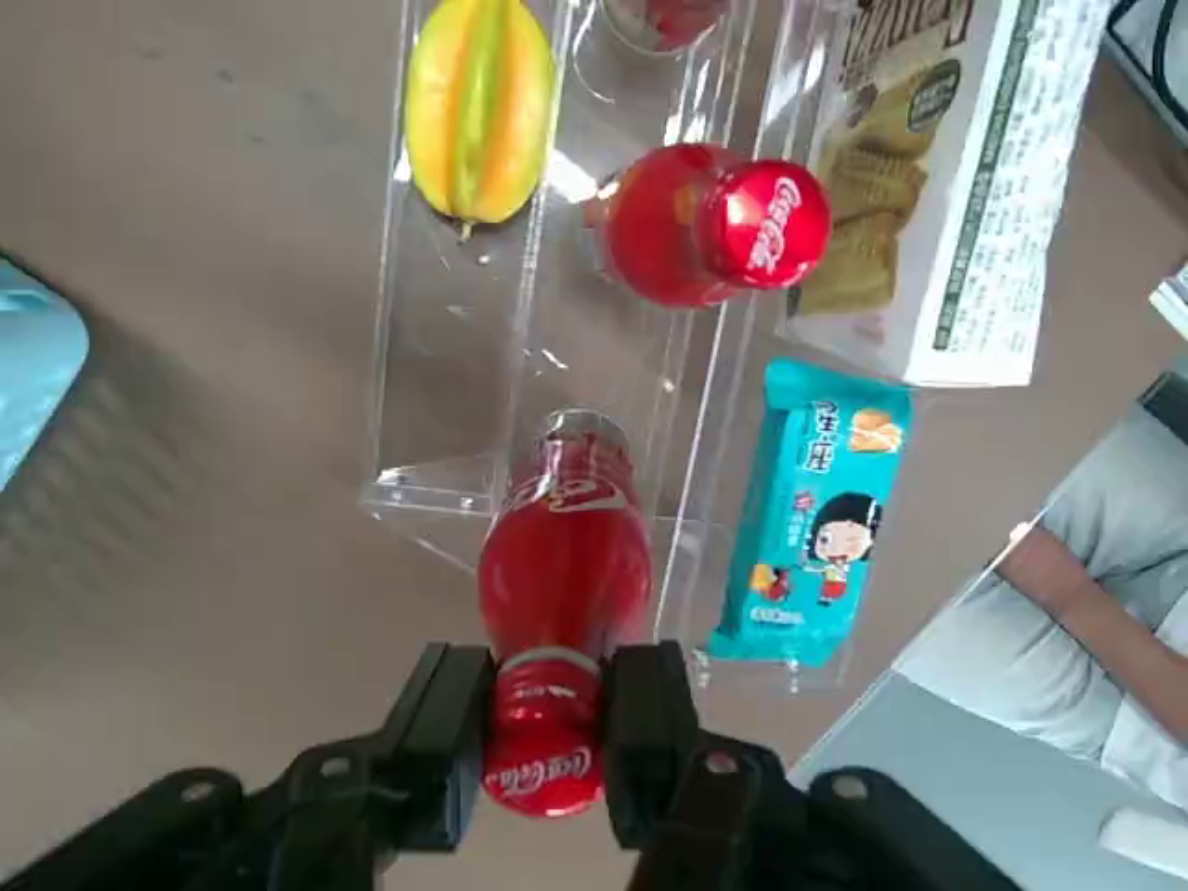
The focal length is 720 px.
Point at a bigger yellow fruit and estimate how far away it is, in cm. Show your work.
Location: (481, 104)
Edge pixels: (403, 118), (550, 118)
Apparent size = 550 - 403 = 147 px
True size ≈ 6.8 cm
Distance = focal length * true size / apparent size = 720 * 6.8 / 147 = 33.3 cm
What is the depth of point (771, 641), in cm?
27.9
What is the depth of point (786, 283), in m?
0.165
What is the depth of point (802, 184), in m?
0.155
